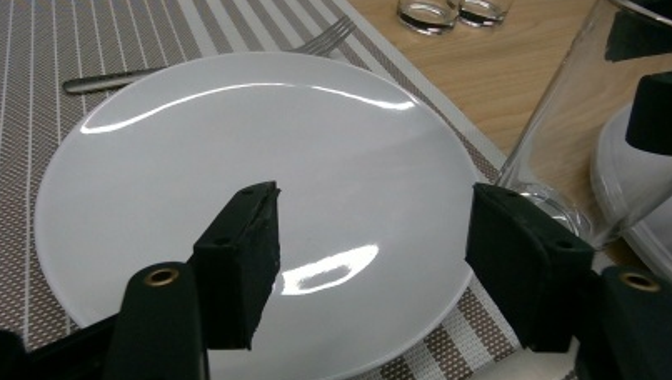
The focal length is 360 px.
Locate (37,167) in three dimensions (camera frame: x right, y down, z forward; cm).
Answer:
(-14.9, -1.1, 18.0)

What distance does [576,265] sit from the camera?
64mm

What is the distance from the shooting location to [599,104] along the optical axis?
0.121 meters

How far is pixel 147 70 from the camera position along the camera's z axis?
0.770ft

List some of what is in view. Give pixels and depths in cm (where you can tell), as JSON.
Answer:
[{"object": "fork", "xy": [102, 80], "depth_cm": 22.1}, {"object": "white plate", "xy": [242, 180]}]

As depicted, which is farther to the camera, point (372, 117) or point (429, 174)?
point (372, 117)

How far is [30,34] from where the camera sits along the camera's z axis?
0.252 m

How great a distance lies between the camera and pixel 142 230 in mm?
159

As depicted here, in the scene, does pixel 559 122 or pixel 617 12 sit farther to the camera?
pixel 559 122

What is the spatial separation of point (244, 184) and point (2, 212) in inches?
4.17

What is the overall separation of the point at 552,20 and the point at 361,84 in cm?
28.5

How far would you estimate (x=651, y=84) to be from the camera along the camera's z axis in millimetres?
100

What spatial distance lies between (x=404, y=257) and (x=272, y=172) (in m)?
0.080

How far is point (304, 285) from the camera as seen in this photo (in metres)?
0.152

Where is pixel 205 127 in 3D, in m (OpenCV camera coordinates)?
(-0.074, -0.036, 0.206)

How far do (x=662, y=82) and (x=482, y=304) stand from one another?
0.106 m

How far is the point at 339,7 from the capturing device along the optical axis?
0.338m

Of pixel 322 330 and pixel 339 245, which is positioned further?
pixel 339 245
